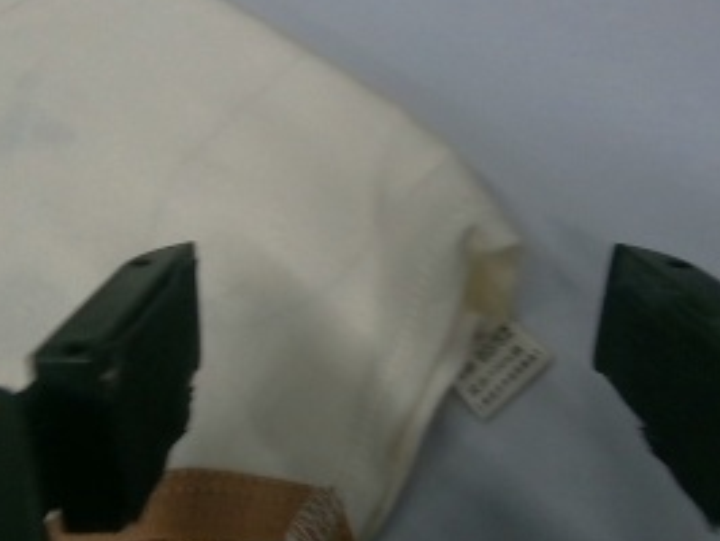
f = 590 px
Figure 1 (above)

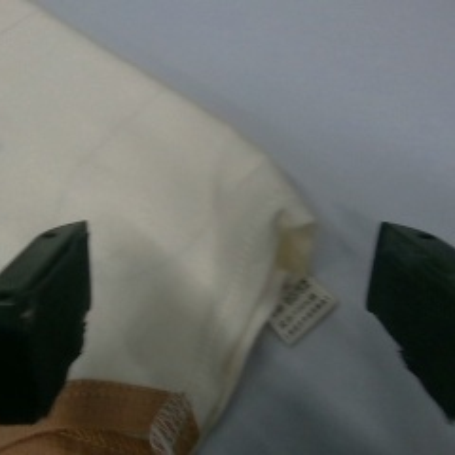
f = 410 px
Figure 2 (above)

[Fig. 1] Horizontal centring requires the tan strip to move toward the right.
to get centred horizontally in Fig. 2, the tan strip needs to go right.
